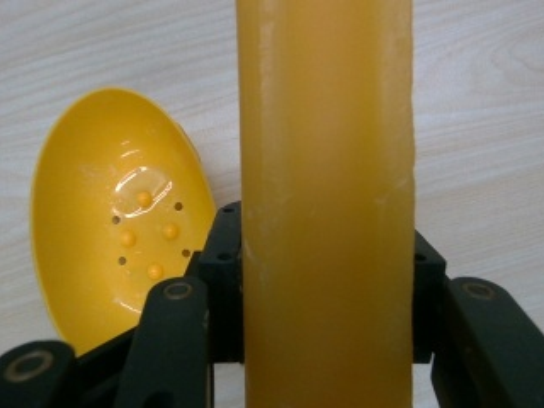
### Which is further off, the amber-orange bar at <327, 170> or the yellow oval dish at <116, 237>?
yellow oval dish

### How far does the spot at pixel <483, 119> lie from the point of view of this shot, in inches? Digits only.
8.7

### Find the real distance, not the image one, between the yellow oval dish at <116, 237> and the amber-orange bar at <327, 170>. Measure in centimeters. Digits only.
15.5

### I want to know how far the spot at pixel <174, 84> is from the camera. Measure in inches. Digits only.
8.5

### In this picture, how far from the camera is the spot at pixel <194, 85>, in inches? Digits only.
8.5

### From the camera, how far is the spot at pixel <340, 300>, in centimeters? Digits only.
6.4

